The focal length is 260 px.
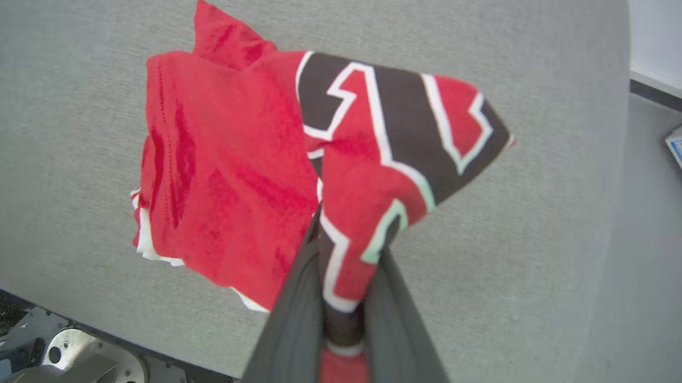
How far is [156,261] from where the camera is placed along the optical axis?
0.198 meters

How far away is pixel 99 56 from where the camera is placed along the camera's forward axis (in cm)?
20.0

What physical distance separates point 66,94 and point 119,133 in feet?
0.190

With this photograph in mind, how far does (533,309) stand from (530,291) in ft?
0.047

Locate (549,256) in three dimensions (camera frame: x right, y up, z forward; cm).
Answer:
(16.8, -5.6, 20.2)

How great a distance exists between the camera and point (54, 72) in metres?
0.199

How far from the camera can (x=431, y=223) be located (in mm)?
199

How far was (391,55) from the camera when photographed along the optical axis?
0.207 meters

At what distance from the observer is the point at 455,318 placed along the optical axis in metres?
0.198

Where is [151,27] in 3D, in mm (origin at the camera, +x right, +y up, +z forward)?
(-151, 128, 202)

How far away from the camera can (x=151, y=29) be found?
7.96 inches

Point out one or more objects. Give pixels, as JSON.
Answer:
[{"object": "fabric", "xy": [341, 213]}]

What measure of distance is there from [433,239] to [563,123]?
14.8 cm

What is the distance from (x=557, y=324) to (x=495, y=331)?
5.4 centimetres

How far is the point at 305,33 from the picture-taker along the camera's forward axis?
0.206m
